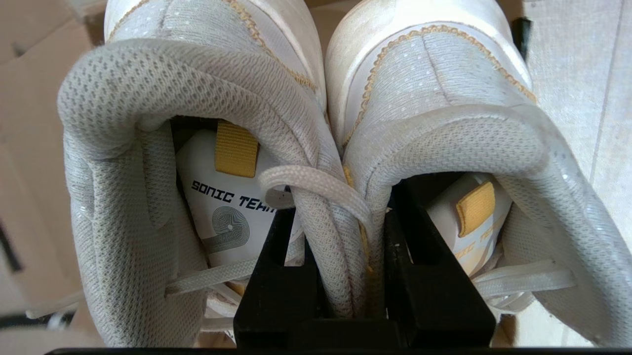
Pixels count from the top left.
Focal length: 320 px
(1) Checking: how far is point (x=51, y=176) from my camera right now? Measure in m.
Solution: 0.430 meters, roughly.
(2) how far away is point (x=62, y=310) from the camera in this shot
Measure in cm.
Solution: It's roughly 51.4 centimeters from the lens.
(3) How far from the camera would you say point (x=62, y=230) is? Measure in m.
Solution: Estimated at 0.465 meters.
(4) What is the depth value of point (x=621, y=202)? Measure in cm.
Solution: 33.2 centimeters from the camera.
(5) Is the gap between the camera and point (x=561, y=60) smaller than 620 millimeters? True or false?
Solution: true
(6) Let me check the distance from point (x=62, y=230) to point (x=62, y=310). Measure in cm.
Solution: It's about 15.4 centimeters.
